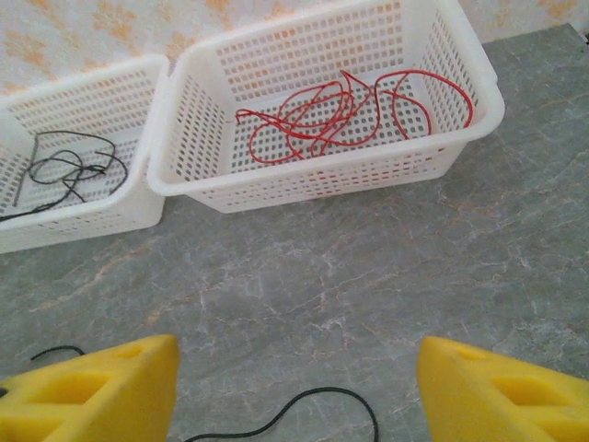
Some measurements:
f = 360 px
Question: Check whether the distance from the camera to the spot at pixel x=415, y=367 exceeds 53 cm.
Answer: No

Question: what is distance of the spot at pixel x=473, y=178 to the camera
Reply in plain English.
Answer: The spot at pixel x=473, y=178 is at a depth of 39.5 cm.

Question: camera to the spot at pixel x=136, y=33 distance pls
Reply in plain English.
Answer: The camera sees the spot at pixel x=136, y=33 at a depth of 48.6 cm.

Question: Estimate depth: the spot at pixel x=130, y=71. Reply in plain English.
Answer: The spot at pixel x=130, y=71 is at a depth of 51.7 cm.

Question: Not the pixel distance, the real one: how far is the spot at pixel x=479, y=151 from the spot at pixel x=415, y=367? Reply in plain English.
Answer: The 3D distance between the spot at pixel x=479, y=151 and the spot at pixel x=415, y=367 comes to 25.2 cm.

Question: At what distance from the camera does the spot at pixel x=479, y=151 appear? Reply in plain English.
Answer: The spot at pixel x=479, y=151 is at a depth of 41.0 cm.

